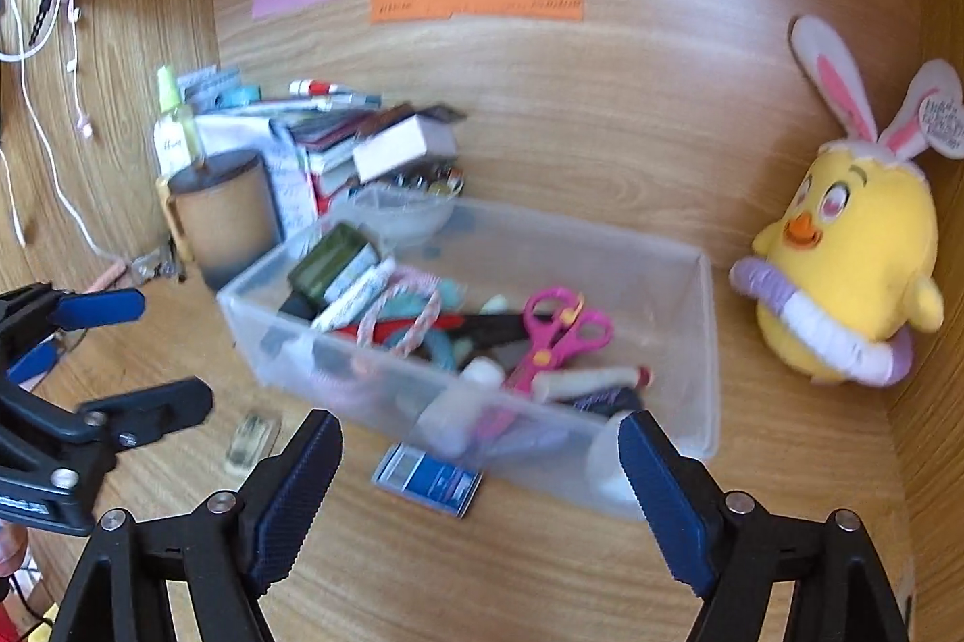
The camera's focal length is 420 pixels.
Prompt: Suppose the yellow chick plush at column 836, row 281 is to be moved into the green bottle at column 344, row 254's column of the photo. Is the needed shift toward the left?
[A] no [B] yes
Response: B

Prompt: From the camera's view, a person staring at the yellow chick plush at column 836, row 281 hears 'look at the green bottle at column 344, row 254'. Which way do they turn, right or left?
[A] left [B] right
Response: A

